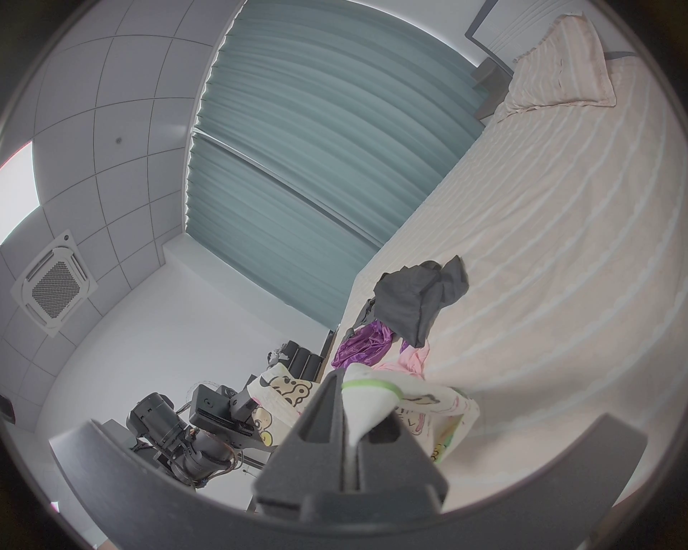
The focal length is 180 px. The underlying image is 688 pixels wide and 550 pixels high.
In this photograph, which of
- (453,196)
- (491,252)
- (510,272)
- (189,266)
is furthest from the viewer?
(189,266)

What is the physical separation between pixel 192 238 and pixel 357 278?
2721 millimetres

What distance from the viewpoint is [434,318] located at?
1.535 feet

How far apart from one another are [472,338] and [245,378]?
259.3 centimetres

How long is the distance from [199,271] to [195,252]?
0.383m

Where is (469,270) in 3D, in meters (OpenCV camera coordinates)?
(0.335, -0.011, 0.433)

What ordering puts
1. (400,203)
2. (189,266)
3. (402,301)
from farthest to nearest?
(189,266), (400,203), (402,301)

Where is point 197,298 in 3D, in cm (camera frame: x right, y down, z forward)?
(-213.6, 34.3, 226.0)

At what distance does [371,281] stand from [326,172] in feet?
3.410

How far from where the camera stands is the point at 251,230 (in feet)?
6.750

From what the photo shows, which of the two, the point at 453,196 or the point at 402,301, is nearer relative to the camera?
the point at 402,301

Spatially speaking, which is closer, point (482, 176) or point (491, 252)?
point (491, 252)

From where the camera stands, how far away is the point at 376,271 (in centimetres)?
119.5

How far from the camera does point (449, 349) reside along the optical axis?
36.0 cm

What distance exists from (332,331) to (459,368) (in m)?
2.594

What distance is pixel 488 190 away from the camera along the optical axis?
51.3 centimetres

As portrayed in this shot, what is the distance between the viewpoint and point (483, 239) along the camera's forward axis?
43.4 centimetres

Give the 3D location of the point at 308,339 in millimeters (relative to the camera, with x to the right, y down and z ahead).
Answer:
(-489, 906, 2489)

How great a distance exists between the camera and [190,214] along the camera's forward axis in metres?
2.150

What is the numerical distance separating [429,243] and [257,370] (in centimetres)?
252.2

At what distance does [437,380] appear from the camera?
1.095ft

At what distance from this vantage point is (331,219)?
1.732 m

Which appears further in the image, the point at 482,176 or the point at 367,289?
the point at 367,289
